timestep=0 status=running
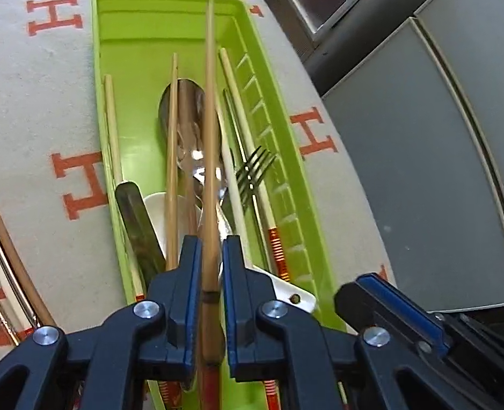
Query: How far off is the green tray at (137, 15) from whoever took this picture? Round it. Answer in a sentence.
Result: I'd estimate 0.20 m.
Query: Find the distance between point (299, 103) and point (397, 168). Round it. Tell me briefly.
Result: About 0.42 m, straight-line.
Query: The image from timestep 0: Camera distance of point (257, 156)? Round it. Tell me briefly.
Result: Around 0.23 m.
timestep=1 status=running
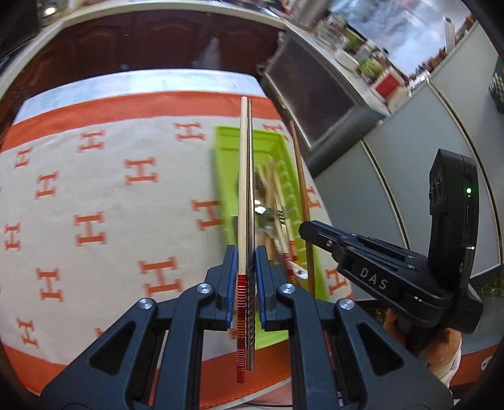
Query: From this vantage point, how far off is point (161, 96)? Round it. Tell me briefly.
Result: Approximately 0.32 m.
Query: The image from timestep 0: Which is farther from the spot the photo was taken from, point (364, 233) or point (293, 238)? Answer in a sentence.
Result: Point (364, 233) is deeper.
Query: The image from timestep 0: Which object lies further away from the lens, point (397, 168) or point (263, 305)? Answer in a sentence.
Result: Point (397, 168) is further.
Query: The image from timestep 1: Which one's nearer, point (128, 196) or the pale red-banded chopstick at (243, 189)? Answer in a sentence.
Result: The pale red-banded chopstick at (243, 189) is closer to the camera.
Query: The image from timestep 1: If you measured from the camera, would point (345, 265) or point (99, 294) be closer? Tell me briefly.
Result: Going with point (345, 265).
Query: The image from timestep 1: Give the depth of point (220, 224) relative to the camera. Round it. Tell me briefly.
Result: Approximately 0.27 m.
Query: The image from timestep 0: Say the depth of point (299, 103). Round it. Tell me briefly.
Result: Around 0.28 m.
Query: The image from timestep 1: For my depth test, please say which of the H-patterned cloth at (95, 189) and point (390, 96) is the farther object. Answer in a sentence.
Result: Point (390, 96), it's more distant.
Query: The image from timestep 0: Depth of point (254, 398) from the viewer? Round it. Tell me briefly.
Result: About 0.20 m from the camera.
